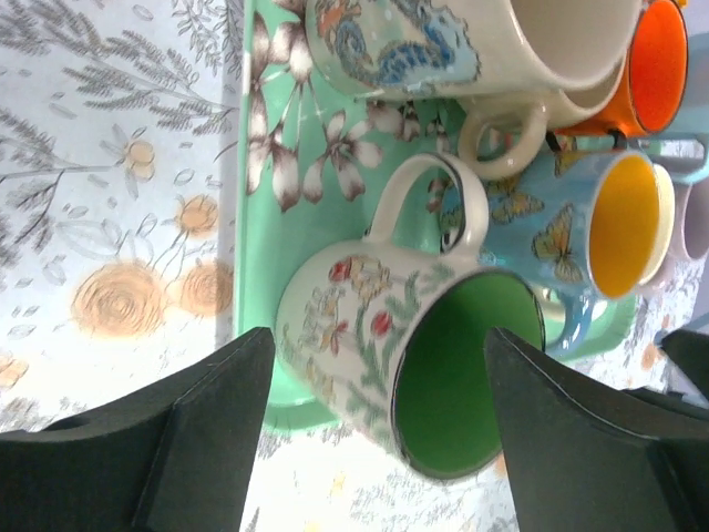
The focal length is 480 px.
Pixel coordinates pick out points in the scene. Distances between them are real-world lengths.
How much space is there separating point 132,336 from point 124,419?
0.581 ft

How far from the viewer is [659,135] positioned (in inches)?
14.11

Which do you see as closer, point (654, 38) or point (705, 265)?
point (654, 38)

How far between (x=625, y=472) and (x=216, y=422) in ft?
0.252

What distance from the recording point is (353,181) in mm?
290

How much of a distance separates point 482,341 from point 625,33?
0.155m

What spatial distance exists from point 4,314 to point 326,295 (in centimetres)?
13.7

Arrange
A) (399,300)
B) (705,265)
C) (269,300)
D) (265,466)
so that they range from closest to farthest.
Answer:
(399,300) → (269,300) → (265,466) → (705,265)

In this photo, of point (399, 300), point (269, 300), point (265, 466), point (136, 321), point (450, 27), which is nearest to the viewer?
point (450, 27)

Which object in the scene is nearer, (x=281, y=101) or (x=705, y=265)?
(x=281, y=101)

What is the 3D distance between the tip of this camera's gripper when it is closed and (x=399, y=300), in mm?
53

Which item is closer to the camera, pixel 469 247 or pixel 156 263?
pixel 469 247

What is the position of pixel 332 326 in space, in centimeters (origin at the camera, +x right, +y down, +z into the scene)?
(-1.0, 2.9, 22.7)

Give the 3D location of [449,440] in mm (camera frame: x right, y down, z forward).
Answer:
(48, 88, 235)

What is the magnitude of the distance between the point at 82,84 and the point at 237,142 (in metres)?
0.070

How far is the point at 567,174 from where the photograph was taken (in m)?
0.252

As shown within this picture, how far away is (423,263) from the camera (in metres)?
0.216

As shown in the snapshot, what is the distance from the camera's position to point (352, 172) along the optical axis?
28.8cm

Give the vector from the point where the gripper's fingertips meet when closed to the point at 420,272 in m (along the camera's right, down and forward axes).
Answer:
(0.021, -0.018, 0.060)

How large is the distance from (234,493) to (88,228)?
0.158m

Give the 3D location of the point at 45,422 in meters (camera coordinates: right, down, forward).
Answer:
(-0.140, 0.072, 0.225)

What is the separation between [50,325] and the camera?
0.219 metres

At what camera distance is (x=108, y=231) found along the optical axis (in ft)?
0.741

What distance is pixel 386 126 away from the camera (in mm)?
296

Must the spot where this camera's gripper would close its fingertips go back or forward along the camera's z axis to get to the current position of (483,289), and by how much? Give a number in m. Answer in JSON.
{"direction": "forward", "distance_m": 0.077}

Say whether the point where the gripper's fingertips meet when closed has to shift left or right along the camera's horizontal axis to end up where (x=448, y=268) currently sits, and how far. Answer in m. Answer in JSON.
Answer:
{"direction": "right", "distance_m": 0.032}

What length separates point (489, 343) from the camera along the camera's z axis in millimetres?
147
